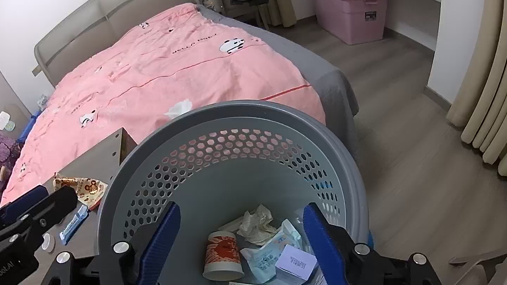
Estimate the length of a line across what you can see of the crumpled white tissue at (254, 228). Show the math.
Actual span ≈ 6.9 cm
Edges: (244, 239), (271, 212)
Span in pixels = √((271 − 244)² + (239 − 212)²) = 38 px
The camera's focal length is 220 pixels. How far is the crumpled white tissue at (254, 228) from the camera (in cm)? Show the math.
Distance = focal length × actual span ÷ span in pixels = 220 × 6.9 ÷ 38 = 39.9 cm
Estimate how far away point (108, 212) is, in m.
0.20
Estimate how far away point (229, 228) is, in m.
0.39
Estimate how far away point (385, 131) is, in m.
0.89
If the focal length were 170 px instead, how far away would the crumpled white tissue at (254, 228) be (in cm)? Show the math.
Distance = focal length × actual span ÷ span in pixels = 170 × 6.9 ÷ 38 = 30.9 cm
